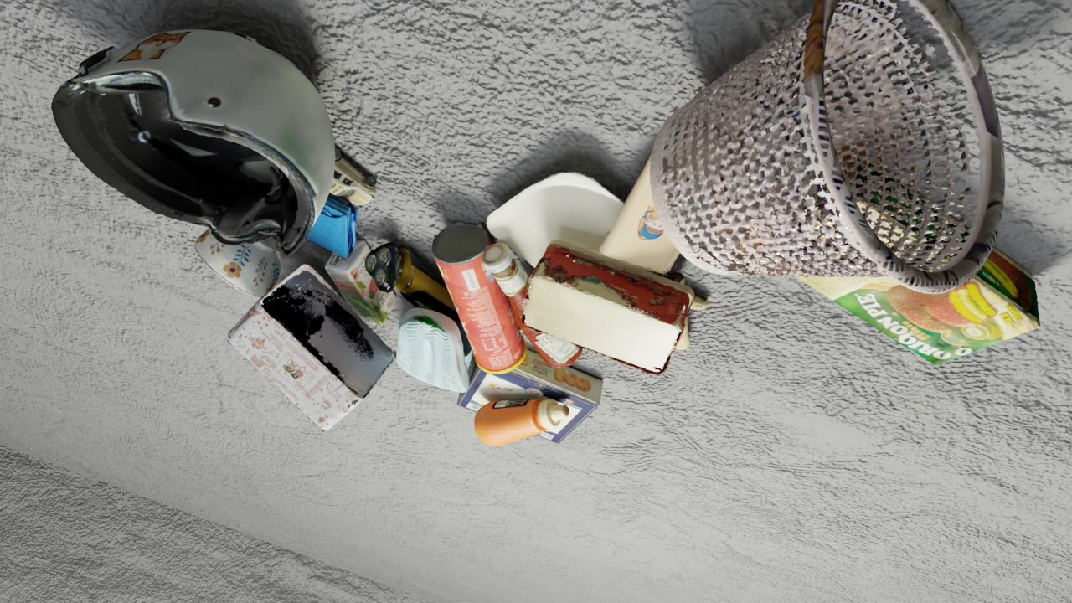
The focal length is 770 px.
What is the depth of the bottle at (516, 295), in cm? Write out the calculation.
Edge pixels: (490, 244), (568, 366)
Actual size across the view ≈ 17.4 cm
Size in pixels = √((568 − 490)² + (366 − 244)²) = 145 px
Distance = focal length × actual size ÷ size in pixels = 770 × 17.4 ÷ 145 = 92.4 cm
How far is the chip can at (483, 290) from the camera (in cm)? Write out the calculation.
Edge pixels: (454, 223), (503, 373)
Actual size across the view ≈ 19.6 cm
Size in pixels = √((503 − 454)² + (373 − 223)²) = 158 px
Distance = focal length × actual size ÷ size in pixels = 770 × 19.6 ÷ 158 = 95.5 cm
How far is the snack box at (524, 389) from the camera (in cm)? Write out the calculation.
Edge pixels: (474, 367), (591, 412)
Actual size across the view ≈ 18.9 cm
Size in pixels = √((591 − 474)² + (412 − 367)²) = 125 px
Distance = focal length × actual size ÷ size in pixels = 770 × 18.9 ÷ 125 = 116.4 cm
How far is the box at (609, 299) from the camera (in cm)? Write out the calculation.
Edge pixels: (531, 276), (684, 335)
Actual size across the view ≈ 17.4 cm
Size in pixels = √((684 − 531)² + (335 − 276)²) = 164 px
Distance = focal length × actual size ÷ size in pixels = 770 × 17.4 ÷ 164 = 81.7 cm
